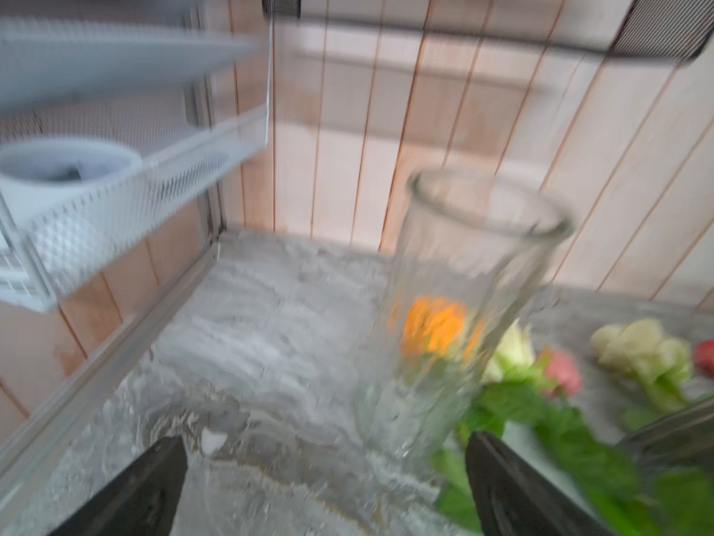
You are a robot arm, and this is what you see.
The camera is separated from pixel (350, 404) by 26.7 cm.
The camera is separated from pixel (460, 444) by 25.4 cm.
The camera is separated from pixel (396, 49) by 39.1 cm.
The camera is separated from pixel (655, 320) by 42.3 cm.
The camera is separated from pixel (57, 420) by 21.4 cm.
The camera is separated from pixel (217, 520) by 18.7 cm.
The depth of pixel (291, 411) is 25.3 cm.
